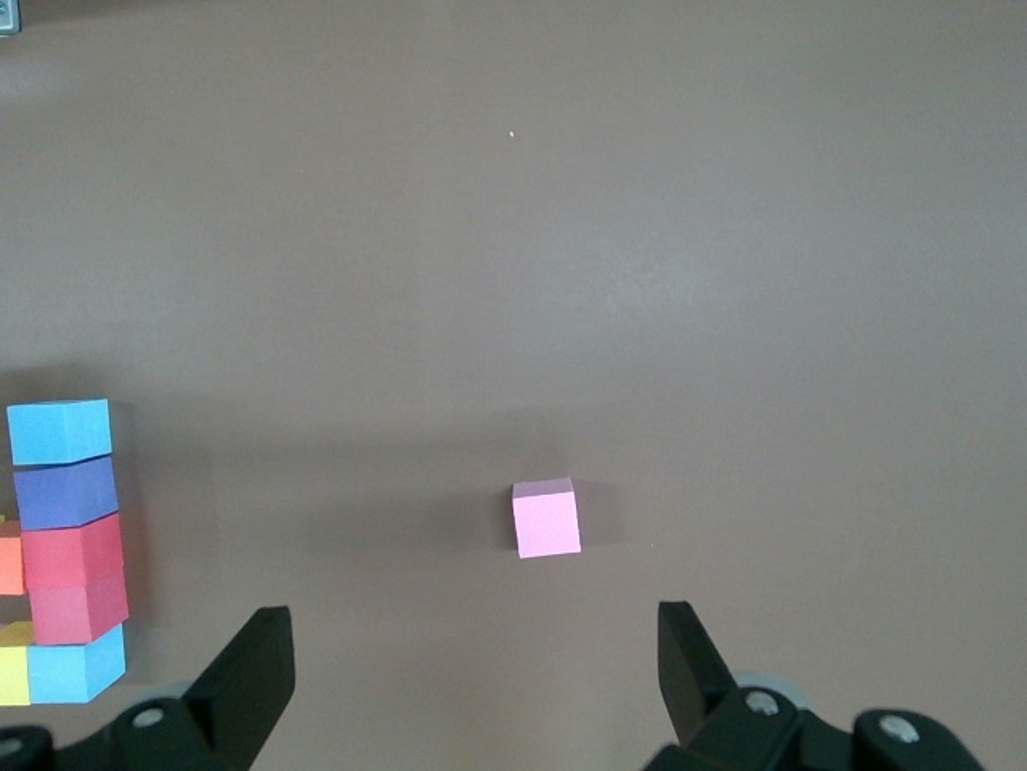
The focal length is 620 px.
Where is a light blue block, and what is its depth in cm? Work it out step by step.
Pixel: (66, 673)
Edge pixels: (72, 646), (86, 702)
Apparent size = √((86 - 72)² + (702 - 646)²) = 58 px
Physical size ≈ 6.0 cm
Depth = focal length · physical size / apparent size = 620 · 6.0 / 58 = 64.1 cm
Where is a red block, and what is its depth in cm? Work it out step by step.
Pixel: (73, 554)
Edge pixels: (68, 529), (79, 586)
Apparent size = √((79 - 68)² + (586 - 529)²) = 58 px
Physical size ≈ 5.8 cm
Depth = focal length · physical size / apparent size = 620 · 5.8 / 58 = 62.0 cm
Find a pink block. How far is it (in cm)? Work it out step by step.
Pixel: (543, 505)
Edge pixels: (541, 482), (550, 555)
Apparent size = √((550 - 541)² + (555 - 482)²) = 74 px
Physical size ≈ 7.3 cm
Depth = focal length · physical size / apparent size = 620 · 7.3 / 74 = 61.2 cm
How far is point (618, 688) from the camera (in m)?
0.671
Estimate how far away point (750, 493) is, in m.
0.648
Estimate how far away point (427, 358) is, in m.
0.649
